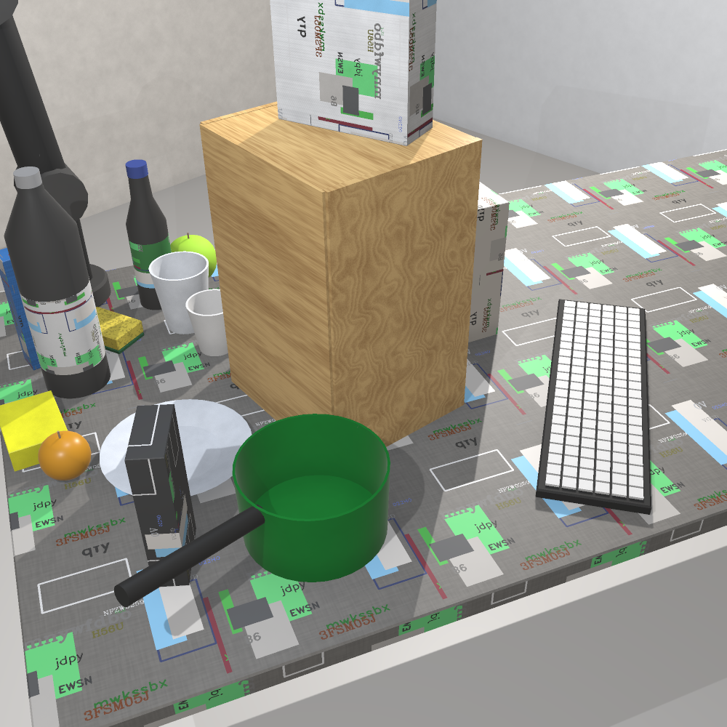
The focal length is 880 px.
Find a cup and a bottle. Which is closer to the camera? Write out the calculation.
Cup: at (208, 324), depth ~ 123.6 cm
Bottle: at (55, 290), depth ~ 110.4 cm
Depths: 110.4 < 123.6
Closer: bottle
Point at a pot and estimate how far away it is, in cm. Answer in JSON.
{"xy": [295, 485], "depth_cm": 105.2}
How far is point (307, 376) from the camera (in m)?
1.035
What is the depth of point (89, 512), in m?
1.026
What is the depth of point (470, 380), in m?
1.223
